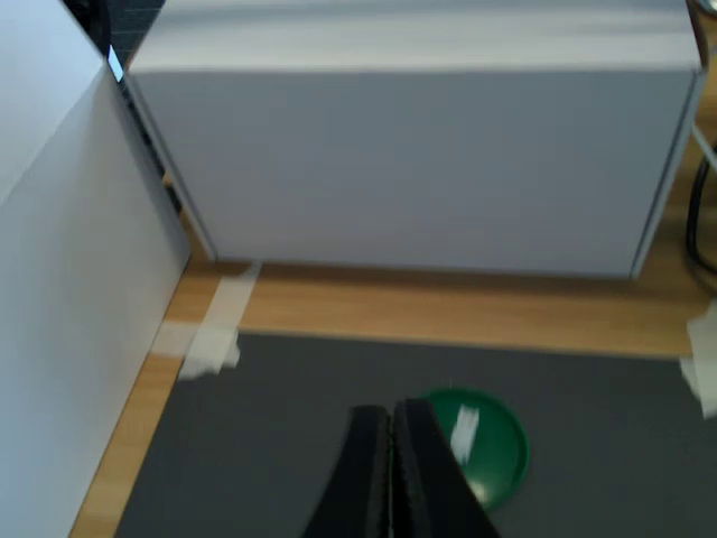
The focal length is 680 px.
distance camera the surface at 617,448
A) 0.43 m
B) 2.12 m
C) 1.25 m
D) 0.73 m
A

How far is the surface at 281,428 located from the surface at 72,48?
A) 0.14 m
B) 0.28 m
B

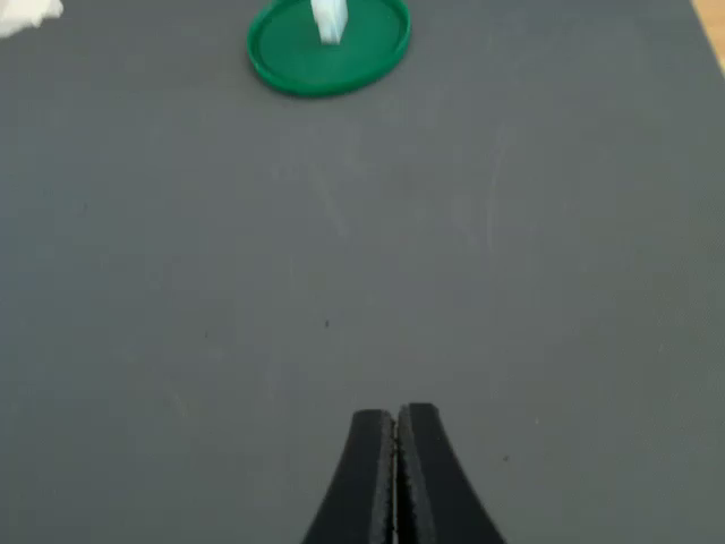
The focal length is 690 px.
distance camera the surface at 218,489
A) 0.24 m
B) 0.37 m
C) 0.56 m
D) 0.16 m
A

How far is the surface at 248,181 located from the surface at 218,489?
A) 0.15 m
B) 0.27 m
A

